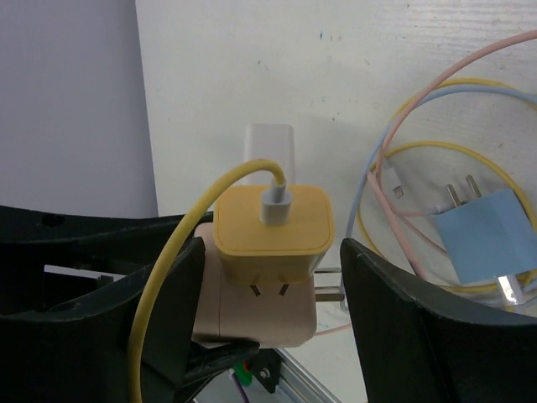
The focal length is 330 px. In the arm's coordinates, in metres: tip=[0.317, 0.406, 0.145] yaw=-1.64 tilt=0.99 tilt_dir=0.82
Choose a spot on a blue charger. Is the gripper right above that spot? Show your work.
Blue charger: at (487, 231)
Where the gripper would land: (414, 194)
Error right in the image ≈ 0.055 m
Error up in the image ≈ -0.001 m
Image right, in the arm's axes = (cos(yaw), sin(yaw)) = (cos(-1.64), sin(-1.64)) = (-0.069, -0.998)
Image up, in the arm's axes = (-sin(yaw), cos(yaw)) = (0.998, -0.069)
Move = error right · image right + error up · image up = 0.055 · (-0.069, -0.998) + (-0.001) · (0.998, -0.069) = (-0.005, -0.055) m
Goal = tip + move = (0.317, 0.406) + (-0.005, -0.055) = (0.312, 0.351) m
Distance to move = √((-0.005)² + (-0.055)²) = 0.055 m
Lined up (within 0.02 m)? 0.055 ≥ 0.02, so no
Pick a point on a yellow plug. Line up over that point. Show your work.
Yellow plug: at (273, 231)
Where the gripper would land: (414, 194)
Error right in the image ≈ 0.024 m (as if seen from straight overhead; perspective puts the point's pixel left of the landing spot)
Error up in the image ≈ 0.021 m (as if seen from straight overhead; perspective puts the point's pixel below the landing spot)
Image right, in the arm's axes = (cos(yaw), sin(yaw)) = (cos(-1.64), sin(-1.64)) = (-0.069, -0.998)
Image up, in the arm's axes = (-sin(yaw), cos(yaw)) = (0.998, -0.069)
Move = error right · image right + error up · image up = 0.024 · (-0.069, -0.998) + 0.021 · (0.998, -0.069) = (0.019, -0.025) m
Goal = tip + move = (0.317, 0.406) + (0.019, -0.025) = (0.336, 0.381) m
Distance to move = √(0.019² + (-0.025)²) = 0.031 m
Already lined up (within 0.02 m)? 0.031 ≥ 0.02, so no
